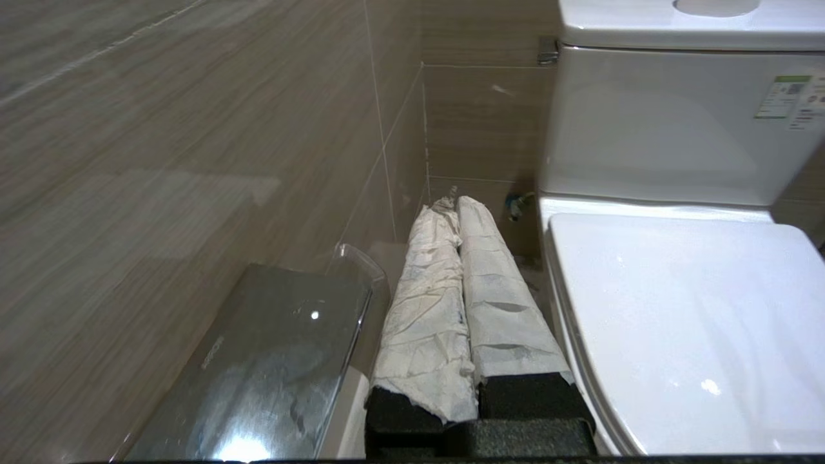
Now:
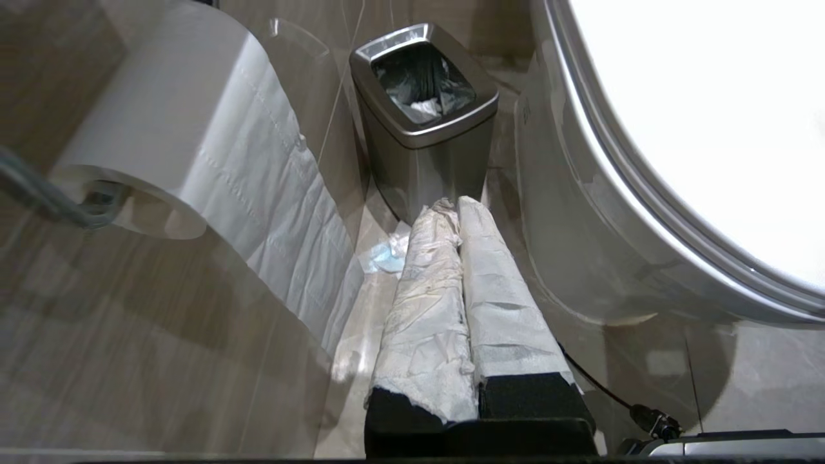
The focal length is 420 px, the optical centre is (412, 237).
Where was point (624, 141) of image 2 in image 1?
[606, 402]
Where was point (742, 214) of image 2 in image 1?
out of view
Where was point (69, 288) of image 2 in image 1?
out of view
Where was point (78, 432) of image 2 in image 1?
out of view
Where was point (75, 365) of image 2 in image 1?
out of view
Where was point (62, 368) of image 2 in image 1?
out of view
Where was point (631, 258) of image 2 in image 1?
out of view
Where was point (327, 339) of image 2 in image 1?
out of view
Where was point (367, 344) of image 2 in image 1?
out of view
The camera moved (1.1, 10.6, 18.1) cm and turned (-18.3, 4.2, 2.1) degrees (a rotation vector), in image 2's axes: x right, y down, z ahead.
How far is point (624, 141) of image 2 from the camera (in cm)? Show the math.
Match in image 1: (606, 402)
Lens distortion: small
With the camera's turn undone = (606, 402) rotated by (18.3, -4.2, -2.1) degrees = (562, 252)
Disparity in y = 252 − 141 = 111 px
Pixels from centre = 252 − 237 = 15 px
Depth = (focal length × move down − pixels from centre × move ahead) ÷ disparity = (420 × 10.6 − 15 × 18.1) ÷ 111 = (4452 − 271.5) ÷ 111 = 4180.5 ÷ 111 = 37.7 cm
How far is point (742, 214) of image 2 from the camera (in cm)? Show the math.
Match in image 1: out of view, so can't triangulate
Depth ≈ 32.6 cm
